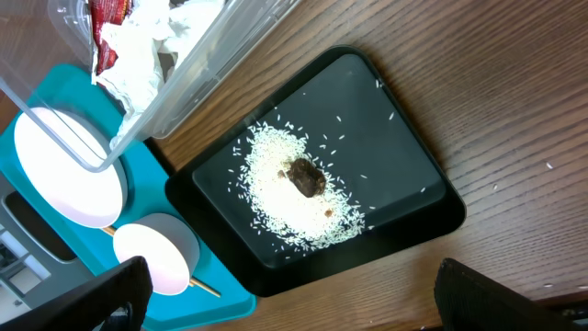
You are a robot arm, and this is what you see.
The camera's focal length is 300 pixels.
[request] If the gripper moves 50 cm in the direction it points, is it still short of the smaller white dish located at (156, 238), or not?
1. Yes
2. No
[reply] 2
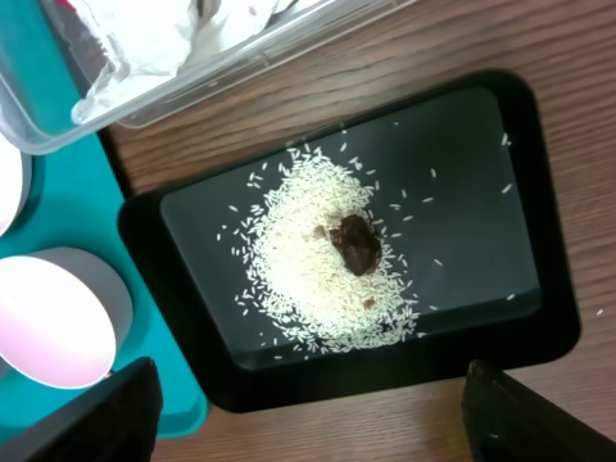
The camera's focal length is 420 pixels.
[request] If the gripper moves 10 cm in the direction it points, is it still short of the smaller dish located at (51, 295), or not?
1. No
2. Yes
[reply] 2
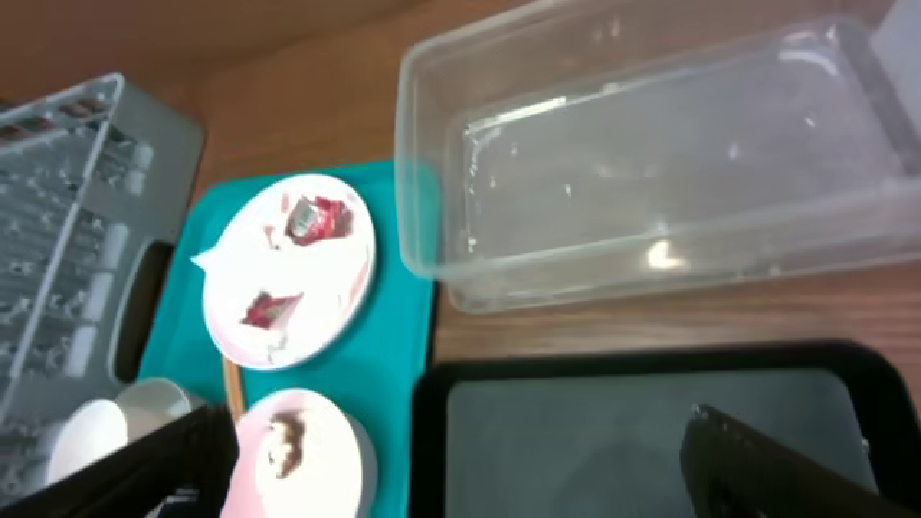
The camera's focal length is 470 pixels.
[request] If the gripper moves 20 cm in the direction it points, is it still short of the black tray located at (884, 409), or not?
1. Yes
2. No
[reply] 2
